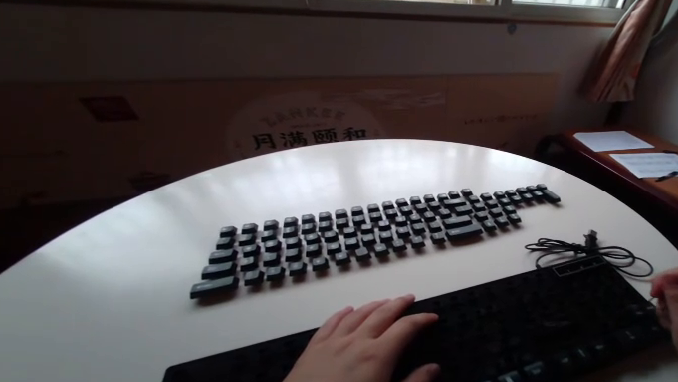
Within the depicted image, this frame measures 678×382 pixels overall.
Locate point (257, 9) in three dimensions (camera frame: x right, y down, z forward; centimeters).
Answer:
(-24.5, -78.3, 117.6)

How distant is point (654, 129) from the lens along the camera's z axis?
104.4 cm

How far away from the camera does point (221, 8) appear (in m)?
1.236

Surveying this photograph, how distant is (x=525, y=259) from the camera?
13.56 inches

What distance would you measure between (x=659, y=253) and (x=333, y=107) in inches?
49.53

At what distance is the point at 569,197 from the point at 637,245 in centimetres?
14.5

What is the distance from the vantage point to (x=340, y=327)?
297 mm

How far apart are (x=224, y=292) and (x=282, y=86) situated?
111.4 cm

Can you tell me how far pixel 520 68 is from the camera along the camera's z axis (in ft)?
4.129

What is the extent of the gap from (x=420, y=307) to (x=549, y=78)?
1.623 meters

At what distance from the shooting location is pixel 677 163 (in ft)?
2.840

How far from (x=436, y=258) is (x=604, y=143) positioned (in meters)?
1.225

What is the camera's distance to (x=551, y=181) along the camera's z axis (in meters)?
0.486

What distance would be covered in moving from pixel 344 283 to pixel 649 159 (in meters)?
1.319

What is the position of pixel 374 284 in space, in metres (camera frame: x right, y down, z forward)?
(0.040, 0.136, 0.367)

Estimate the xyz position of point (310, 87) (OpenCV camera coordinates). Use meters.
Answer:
(-0.096, -0.525, 1.324)

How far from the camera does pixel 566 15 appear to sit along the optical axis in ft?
3.619

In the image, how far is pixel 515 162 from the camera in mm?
567
